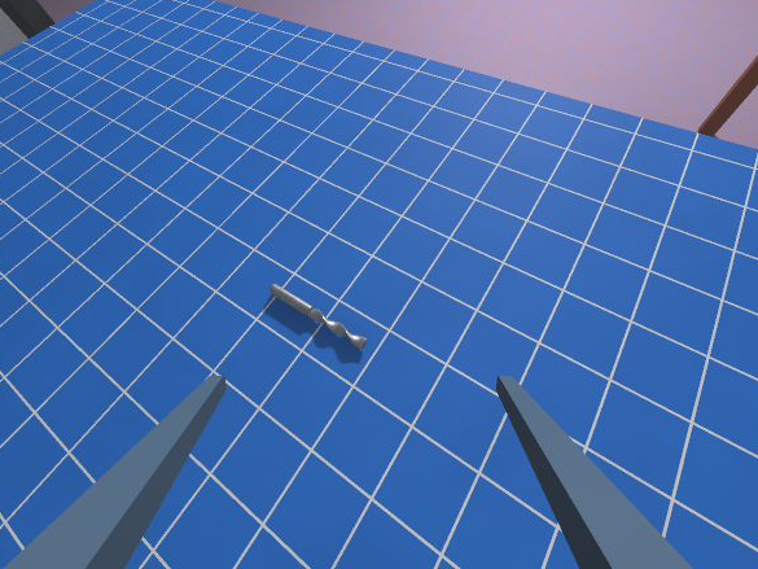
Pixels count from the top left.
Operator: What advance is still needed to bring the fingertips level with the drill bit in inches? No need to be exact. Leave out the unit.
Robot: 4
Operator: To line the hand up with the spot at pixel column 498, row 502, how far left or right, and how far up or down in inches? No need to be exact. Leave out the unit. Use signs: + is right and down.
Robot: [+3, +3]
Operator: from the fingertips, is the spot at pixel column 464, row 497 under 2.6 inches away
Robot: No
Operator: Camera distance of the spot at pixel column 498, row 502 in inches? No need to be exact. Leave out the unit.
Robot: 7
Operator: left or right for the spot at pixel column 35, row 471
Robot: left
